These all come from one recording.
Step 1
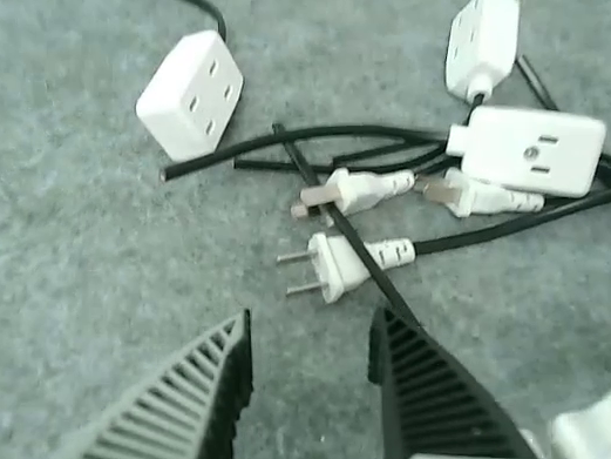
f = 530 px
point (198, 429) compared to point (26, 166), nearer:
Point (198, 429)
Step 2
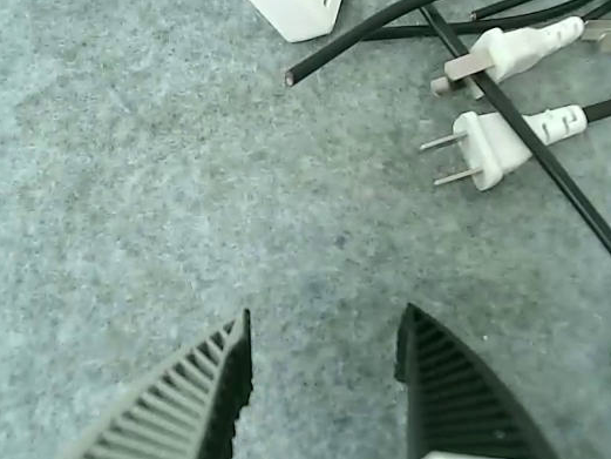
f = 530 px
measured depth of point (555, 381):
0.161 metres
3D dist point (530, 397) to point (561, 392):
0.009 metres
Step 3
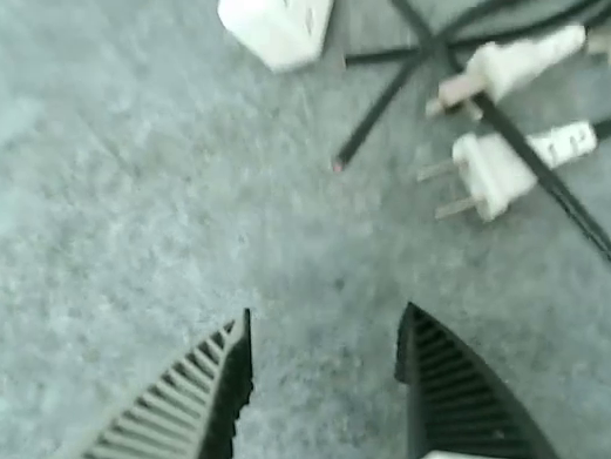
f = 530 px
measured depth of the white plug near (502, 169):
0.127 metres
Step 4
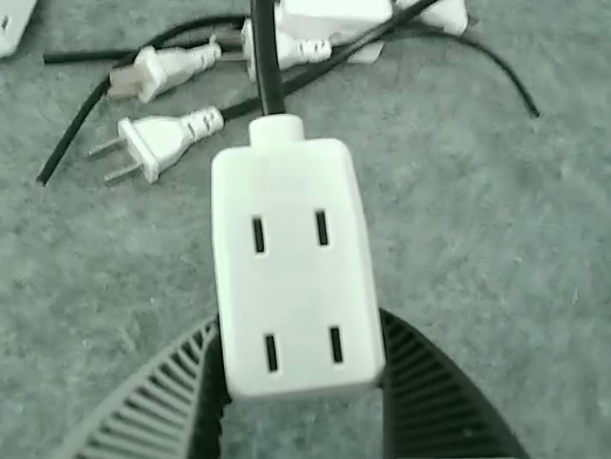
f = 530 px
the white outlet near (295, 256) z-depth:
0.105 metres
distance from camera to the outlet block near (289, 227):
0.106 metres
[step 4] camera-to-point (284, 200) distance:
0.107 metres
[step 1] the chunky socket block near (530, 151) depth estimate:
0.197 metres
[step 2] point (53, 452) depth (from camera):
0.162 metres
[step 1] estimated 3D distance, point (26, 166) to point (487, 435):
0.179 metres
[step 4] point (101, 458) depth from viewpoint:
0.080 metres
